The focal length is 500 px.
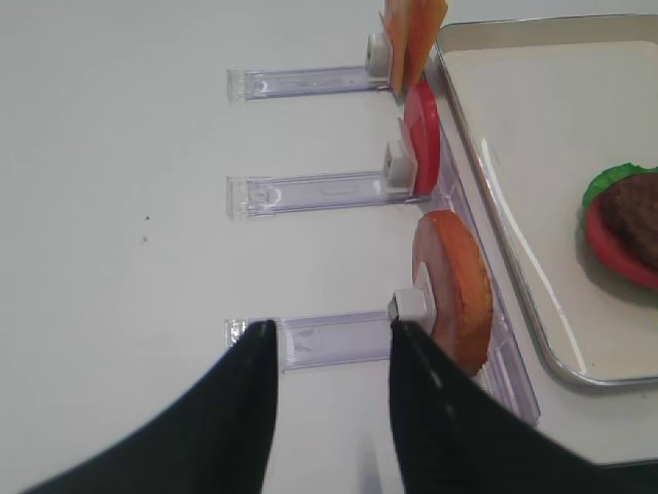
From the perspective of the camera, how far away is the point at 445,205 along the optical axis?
395mm

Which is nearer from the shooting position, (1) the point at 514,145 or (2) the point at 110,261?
(2) the point at 110,261

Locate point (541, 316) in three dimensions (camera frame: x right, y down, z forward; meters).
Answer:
(0.140, 0.061, 0.336)

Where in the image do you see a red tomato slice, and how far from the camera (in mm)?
(421, 139), 358 mm

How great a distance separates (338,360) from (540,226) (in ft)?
0.614

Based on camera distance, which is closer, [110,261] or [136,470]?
[136,470]

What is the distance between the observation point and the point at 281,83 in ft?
1.588

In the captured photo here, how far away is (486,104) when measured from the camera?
46.5 cm

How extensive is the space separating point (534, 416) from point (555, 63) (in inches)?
13.72

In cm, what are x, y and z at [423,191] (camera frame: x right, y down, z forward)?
(7.0, -2.5, 37.9)

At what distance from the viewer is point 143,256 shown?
1.220ft

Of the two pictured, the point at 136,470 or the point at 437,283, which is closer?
the point at 136,470

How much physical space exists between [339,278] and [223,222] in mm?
102

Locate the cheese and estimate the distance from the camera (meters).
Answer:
[412, 31], 0.429 meters

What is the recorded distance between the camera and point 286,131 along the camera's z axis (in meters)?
0.449

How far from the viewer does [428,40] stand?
42.5 centimetres

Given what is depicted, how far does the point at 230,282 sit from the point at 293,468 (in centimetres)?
13.0

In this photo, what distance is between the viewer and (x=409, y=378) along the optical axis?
9.7cm

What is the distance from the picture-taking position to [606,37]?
517mm
